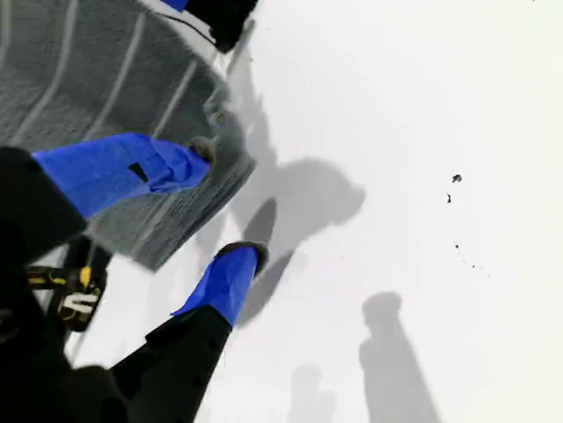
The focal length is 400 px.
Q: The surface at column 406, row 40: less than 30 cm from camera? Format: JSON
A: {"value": true}
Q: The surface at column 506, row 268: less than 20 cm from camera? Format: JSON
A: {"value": true}
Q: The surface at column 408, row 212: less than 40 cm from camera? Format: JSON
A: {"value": true}
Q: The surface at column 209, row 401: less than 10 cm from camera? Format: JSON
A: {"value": false}
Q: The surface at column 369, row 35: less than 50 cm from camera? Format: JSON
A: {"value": true}
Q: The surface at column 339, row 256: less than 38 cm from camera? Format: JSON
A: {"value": true}
